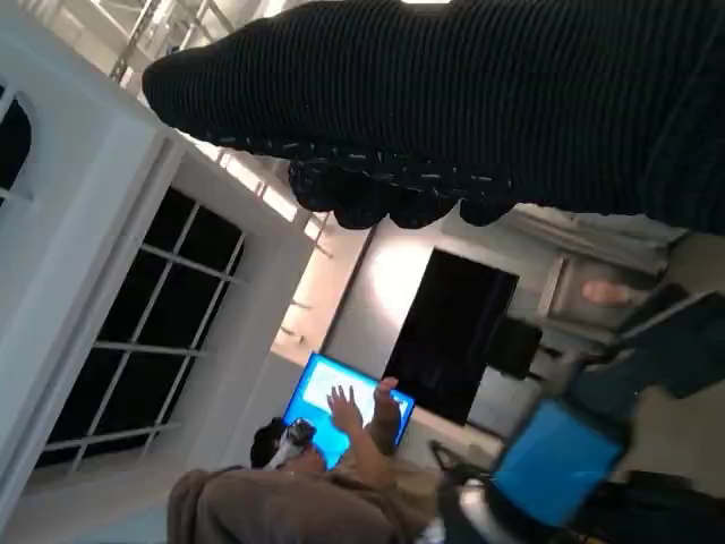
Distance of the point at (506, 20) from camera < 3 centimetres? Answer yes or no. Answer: no
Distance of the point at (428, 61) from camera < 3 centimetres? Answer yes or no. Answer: no
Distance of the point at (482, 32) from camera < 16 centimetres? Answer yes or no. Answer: yes
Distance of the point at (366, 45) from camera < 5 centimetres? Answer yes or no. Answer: no
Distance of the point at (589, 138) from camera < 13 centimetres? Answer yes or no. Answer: yes
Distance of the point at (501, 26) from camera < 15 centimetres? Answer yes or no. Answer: yes
